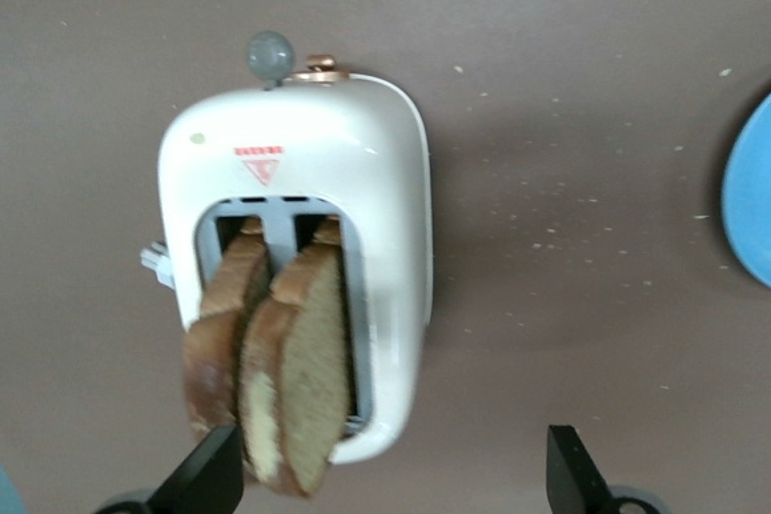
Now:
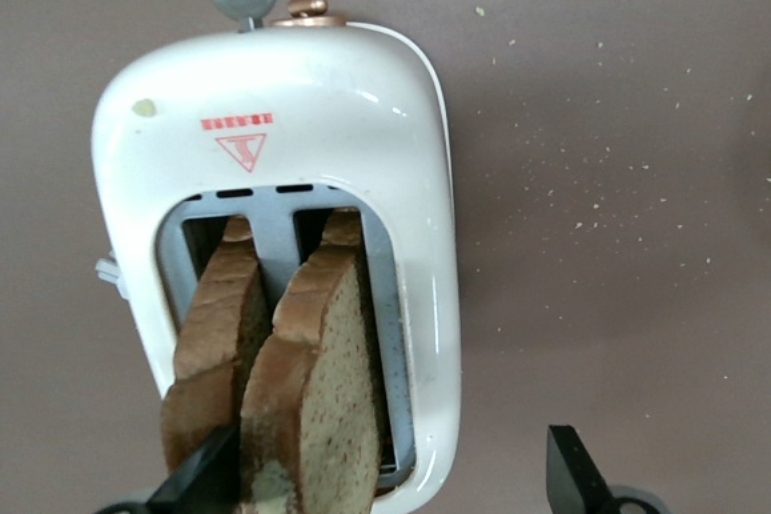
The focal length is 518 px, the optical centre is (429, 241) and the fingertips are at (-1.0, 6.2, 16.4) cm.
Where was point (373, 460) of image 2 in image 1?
[341, 408]
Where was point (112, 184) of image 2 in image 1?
[170, 188]
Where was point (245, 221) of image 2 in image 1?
[259, 220]
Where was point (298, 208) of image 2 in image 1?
[297, 213]
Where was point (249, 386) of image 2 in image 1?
[250, 326]
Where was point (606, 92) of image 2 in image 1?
[560, 138]
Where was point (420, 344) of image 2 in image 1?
[381, 320]
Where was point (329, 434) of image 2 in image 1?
[304, 369]
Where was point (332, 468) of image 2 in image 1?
[305, 393]
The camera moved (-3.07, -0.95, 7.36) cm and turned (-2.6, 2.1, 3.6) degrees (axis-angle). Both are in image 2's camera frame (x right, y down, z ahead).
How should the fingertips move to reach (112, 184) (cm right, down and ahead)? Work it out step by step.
Match in image 1: (170, 188)
Lens distortion: small
Corrected for the turn = (170, 188) rotated by (2.6, -2.1, -3.6) degrees = (141, 180)
Shift in x = 141 - 112 = 29 px
Pixels from centre = 141 - 429 = -288 px
Depth = (focal length × move right - pixels from centre × move ahead) / shift = (518 × (-3.07) - (-288) × 7.36) / 29 = (-1590.26 - (-2119.68)) / 29 = 529.42 / 29 = 18.3 cm
Right of the camera = (x - centre x) × depth / focal length = (112 - 429) × 18.3 / 518 = -11.2 cm
Down from the camera = (y - centre y) × depth / focal length = (184 - 241) × 18.3 / 518 = -2.0 cm
From the fingertips = (right, down, depth) - fingertips = (-11.2, -2.0, 18.3) - (-1.0, 6.2, 16.4) = (-10.2, -8.2, 1.9) cm
If I closed now, would that point be between the fingertips? no
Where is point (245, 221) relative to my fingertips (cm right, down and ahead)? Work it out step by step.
Match in image 1: (259, 220)
Lens distortion: small, but there's too little parallax to triangulate reliably
Estimated depth ≈ 20.9 cm
Right of the camera = (x - centre x) × depth / focal length = (245 - 429) × 20.9 / 518 = -7.4 cm
Down from the camera = (y - centre y) × depth / focal length = (221 - 241) × 20.9 / 518 = -0.8 cm
From the fingertips = (right, down, depth) - fingertips = (-7.4, -0.8, 20.9) - (-1.0, 6.2, 16.4) = (-6.4, -7.0, 4.5) cm
If I closed now, would that point be between the fingertips? no
